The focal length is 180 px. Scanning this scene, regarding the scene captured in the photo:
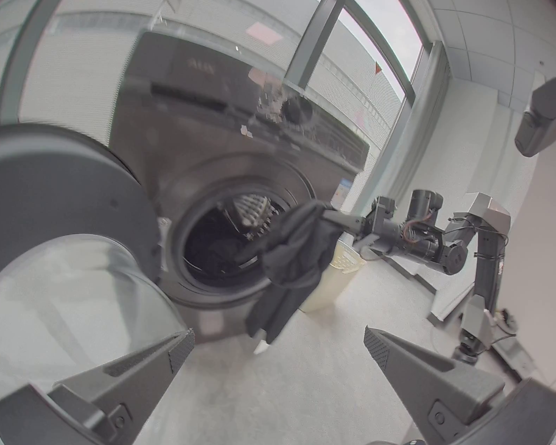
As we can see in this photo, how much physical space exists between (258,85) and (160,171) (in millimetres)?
213

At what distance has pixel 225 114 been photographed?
265mm

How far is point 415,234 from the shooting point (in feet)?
0.85

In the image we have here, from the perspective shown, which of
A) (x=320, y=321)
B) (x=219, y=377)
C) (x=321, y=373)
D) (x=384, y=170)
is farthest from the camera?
(x=384, y=170)

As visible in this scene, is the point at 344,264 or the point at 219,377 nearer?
the point at 219,377

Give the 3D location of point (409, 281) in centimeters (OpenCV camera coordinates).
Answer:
(177.5, 75.8, 204.0)

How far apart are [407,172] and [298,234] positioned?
220.9 centimetres

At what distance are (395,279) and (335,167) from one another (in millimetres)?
2117

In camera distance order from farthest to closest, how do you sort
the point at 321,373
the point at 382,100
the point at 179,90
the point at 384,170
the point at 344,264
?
the point at 384,170
the point at 382,100
the point at 344,264
the point at 321,373
the point at 179,90

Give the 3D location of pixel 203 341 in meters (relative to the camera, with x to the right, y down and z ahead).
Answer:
(-0.274, 0.434, 0.554)

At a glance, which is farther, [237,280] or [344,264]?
[344,264]

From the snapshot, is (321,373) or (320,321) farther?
(320,321)

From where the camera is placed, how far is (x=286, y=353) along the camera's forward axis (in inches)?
26.18

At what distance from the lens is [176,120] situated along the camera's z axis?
0.766 ft

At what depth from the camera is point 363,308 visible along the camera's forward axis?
1.17 m

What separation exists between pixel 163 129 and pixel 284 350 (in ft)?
2.79

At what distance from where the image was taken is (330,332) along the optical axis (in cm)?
85.8

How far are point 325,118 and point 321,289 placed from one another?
75.8cm

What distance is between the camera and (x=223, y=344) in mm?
602

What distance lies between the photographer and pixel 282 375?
0.57 metres

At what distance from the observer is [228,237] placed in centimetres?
55.3

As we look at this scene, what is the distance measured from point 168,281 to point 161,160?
0.27 metres

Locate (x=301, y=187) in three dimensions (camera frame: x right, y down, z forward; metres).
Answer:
(0.056, -0.084, 0.436)
